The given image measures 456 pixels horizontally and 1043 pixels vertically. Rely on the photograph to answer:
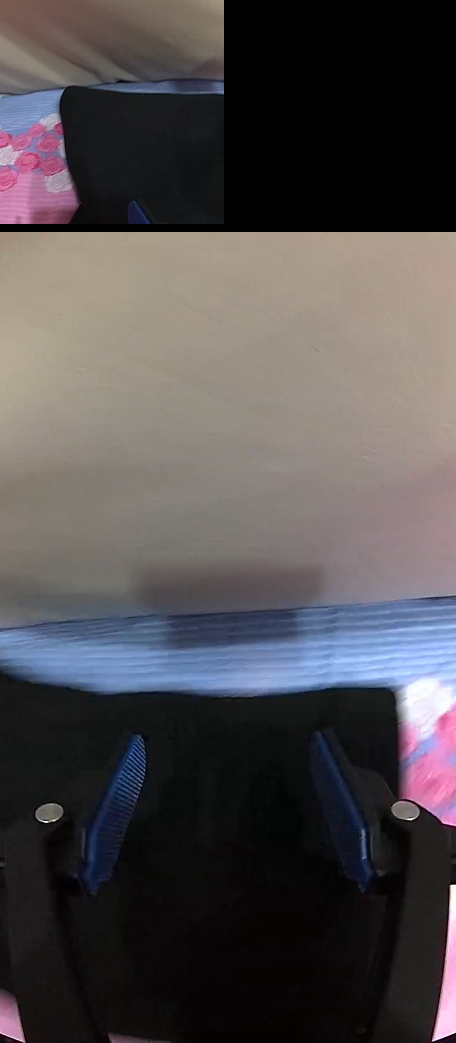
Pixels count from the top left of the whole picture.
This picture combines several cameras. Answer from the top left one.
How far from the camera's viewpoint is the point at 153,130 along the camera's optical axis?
278 mm

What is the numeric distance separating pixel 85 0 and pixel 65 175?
0.214 metres

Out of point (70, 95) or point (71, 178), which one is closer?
point (71, 178)

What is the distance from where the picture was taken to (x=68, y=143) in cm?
26.6

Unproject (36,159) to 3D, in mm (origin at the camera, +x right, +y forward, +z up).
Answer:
(-96, 248, -61)

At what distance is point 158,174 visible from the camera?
0.225m

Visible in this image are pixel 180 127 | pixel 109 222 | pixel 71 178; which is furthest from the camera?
pixel 180 127

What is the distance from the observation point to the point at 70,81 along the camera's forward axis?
358 millimetres

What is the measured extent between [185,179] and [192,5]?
0.214 metres

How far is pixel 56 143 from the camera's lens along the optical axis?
0.274 m

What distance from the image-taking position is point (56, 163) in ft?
0.803

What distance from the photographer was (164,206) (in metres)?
0.192

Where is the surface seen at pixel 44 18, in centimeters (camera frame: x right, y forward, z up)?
(-8.1, 25.1, 12.9)

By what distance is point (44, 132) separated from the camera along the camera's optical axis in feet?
0.951

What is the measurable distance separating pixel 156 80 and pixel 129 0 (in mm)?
182

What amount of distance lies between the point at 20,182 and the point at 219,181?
0.240 metres

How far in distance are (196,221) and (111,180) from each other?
0.341 feet

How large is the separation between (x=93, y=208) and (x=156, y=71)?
0.253 meters

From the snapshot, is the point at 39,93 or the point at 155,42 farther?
the point at 39,93

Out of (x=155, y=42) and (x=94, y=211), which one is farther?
(x=155, y=42)

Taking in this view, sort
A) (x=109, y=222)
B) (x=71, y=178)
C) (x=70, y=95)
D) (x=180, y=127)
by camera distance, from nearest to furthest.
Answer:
(x=109, y=222), (x=71, y=178), (x=180, y=127), (x=70, y=95)

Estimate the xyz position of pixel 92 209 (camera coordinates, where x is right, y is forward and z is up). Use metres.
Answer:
(-0.016, 0.190, -0.096)

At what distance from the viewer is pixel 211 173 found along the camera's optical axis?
0.226 meters
